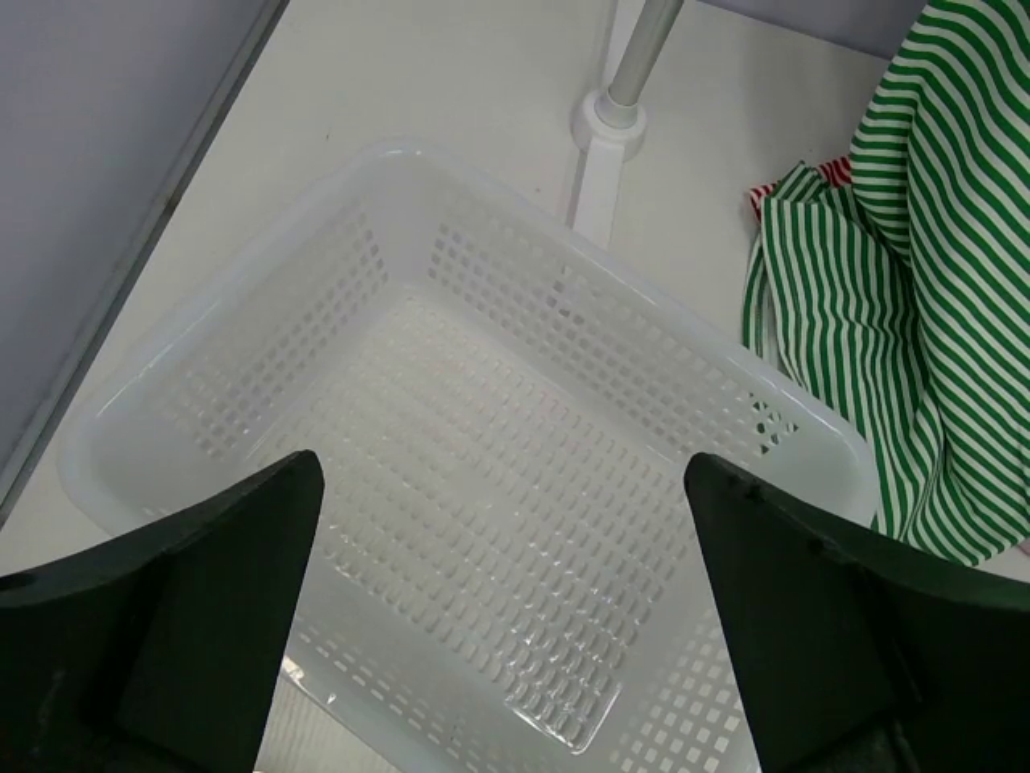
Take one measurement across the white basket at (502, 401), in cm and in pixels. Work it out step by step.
Physical size ≈ 26.0 cm
Opposite edges: (332, 711), (638, 281)
Apparent size = √((638 - 332)² + (711 - 281)²) = 528 px
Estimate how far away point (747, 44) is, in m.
0.598
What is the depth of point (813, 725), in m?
0.093
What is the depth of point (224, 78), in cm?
51.2
